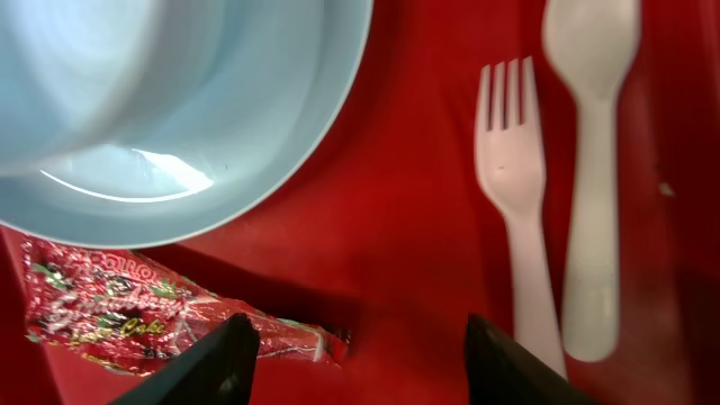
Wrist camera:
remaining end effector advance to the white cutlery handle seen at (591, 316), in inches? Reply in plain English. The forward distance from the fingertips along the gripper's axis to the white cutlery handle seen at (591, 316) is 1.5 inches.
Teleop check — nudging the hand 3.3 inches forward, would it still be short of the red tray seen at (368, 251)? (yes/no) no
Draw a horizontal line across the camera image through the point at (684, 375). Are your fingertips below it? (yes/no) No.
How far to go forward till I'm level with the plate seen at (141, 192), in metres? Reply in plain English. Moving straight along its axis, the tool tip reaches the level of the plate seen at (141, 192) after 0.058 metres.
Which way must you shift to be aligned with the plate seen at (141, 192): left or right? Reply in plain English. To center on the plate seen at (141, 192), the arm must translate left.
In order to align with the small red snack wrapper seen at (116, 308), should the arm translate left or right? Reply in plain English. Relative to my fingers, the small red snack wrapper seen at (116, 308) is on my left.
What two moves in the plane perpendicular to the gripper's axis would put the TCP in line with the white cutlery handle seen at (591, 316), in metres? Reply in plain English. In gripper coordinates, pointing the fingers straight at the white cutlery handle seen at (591, 316) calls for a shift of 0.091 metres to the right and 0.029 metres down.
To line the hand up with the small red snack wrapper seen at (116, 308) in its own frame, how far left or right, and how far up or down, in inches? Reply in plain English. The sideways and vertical offset from the gripper's axis to the small red snack wrapper seen at (116, 308) is 3.7 inches to the left and 1.0 inches down.
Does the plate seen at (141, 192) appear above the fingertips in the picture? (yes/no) Yes.
